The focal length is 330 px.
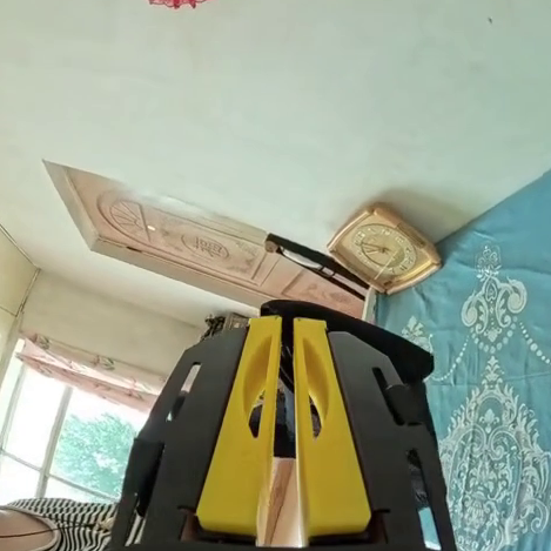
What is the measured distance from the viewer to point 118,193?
1271 millimetres

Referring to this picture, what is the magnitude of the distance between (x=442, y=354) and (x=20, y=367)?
10.045ft

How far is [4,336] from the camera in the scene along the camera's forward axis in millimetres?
2090

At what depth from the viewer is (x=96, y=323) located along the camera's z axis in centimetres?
236.2

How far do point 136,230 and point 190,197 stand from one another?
60.2 cm

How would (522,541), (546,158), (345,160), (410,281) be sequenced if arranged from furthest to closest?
(410,281), (345,160), (546,158), (522,541)

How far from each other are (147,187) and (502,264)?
1.079 metres

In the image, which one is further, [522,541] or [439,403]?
[439,403]

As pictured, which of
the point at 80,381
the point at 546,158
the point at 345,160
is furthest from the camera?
the point at 80,381

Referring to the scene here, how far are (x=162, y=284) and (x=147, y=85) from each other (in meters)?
1.359

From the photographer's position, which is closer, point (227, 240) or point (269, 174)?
point (269, 174)

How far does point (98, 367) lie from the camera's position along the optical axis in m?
2.246

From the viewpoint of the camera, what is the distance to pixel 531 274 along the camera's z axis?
532 millimetres

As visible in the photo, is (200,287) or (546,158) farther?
(200,287)

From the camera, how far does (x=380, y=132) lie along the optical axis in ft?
2.175

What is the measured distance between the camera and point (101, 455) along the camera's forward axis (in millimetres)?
2285

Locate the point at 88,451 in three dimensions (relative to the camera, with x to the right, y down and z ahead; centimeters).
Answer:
(-162.1, 143.2, 227.4)

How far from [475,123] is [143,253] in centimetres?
164.2

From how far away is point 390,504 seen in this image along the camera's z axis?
54 mm

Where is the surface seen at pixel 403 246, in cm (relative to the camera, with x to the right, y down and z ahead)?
(35.1, -8.8, 87.3)

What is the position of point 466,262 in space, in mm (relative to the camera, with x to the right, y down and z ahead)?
(472, -46, 740)

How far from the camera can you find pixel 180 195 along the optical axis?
1084mm

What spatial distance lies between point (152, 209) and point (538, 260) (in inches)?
51.75
